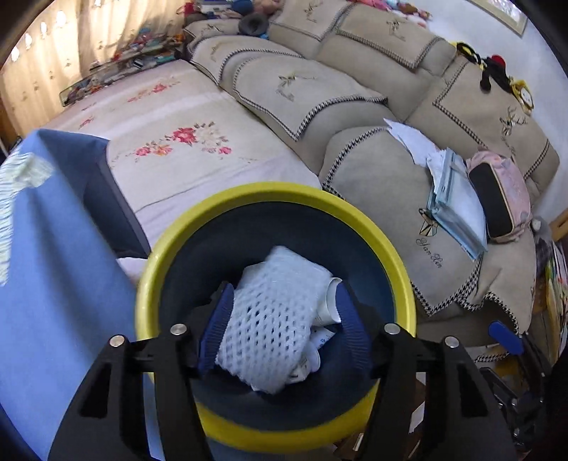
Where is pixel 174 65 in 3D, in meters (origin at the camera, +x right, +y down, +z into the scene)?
(-0.920, -1.442, 1.275)

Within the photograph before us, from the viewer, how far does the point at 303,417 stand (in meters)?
0.14

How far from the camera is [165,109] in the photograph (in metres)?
0.94

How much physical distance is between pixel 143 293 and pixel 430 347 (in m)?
0.17

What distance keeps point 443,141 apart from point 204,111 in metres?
1.18

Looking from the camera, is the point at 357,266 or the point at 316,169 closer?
the point at 357,266

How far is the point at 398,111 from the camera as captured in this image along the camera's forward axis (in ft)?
2.77

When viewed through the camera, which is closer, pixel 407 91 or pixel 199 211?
pixel 199 211

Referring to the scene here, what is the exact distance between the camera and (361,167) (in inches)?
23.88

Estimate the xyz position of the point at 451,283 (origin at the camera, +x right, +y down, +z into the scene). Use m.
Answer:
(0.495, 0.144, 0.485)

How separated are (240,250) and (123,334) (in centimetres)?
13.8

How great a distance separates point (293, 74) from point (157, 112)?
753 mm

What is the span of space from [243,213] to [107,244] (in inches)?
5.78

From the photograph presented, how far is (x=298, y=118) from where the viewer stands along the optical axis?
711mm

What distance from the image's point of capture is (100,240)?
158mm

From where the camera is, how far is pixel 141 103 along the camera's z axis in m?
0.96

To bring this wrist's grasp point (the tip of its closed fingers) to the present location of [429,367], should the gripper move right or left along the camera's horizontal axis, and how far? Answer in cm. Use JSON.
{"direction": "right", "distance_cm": 5.3}

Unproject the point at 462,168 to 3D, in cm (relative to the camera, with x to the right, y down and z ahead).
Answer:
(63.8, -23.0, 54.7)

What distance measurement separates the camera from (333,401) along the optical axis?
0.15 m

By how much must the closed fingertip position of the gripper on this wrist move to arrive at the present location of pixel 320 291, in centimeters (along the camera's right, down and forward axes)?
(4.0, 2.6, 9.1)

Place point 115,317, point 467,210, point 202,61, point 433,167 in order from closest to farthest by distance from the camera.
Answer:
point 115,317, point 467,210, point 433,167, point 202,61

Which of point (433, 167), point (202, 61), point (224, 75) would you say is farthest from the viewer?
point (202, 61)

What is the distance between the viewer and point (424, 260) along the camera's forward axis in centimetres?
52.5

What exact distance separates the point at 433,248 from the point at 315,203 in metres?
0.51

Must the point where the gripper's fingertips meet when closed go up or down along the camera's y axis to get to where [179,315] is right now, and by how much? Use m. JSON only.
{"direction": "down", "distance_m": 0.034}

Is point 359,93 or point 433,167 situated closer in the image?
point 433,167

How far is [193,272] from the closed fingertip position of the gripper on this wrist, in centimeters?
9.1
